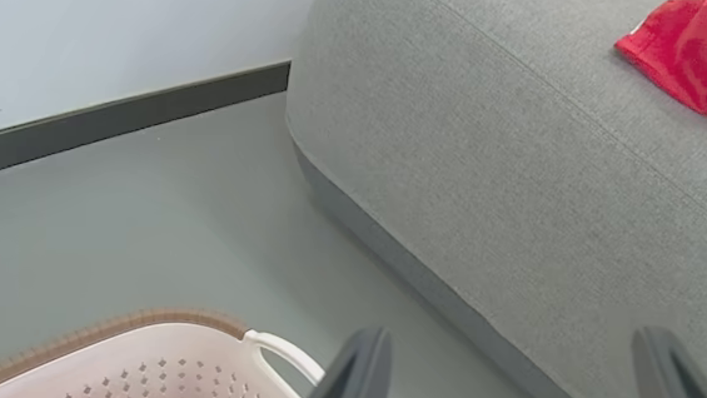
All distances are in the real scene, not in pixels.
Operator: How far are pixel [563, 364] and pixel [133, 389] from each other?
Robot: About 339 millimeters.
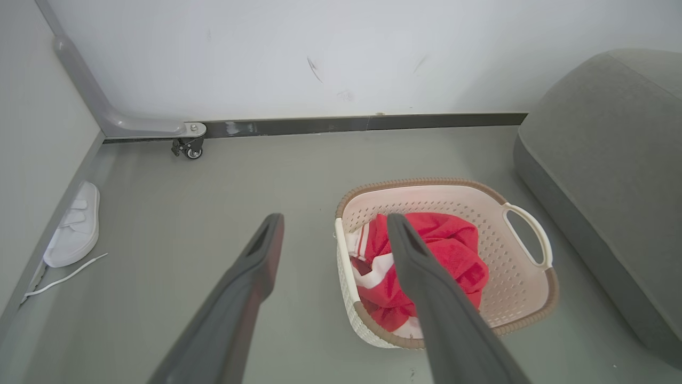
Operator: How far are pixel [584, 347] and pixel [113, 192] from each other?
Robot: About 932 millimeters.
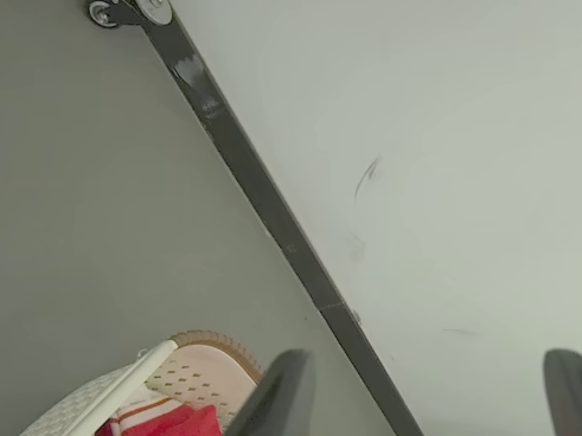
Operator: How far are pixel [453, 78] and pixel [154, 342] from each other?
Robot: About 425 millimeters.
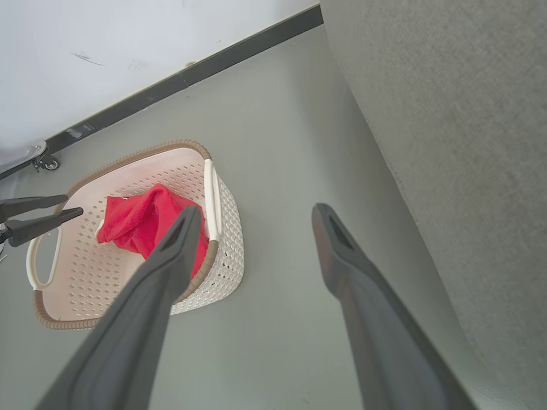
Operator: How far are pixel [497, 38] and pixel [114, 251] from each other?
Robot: About 545 millimeters.
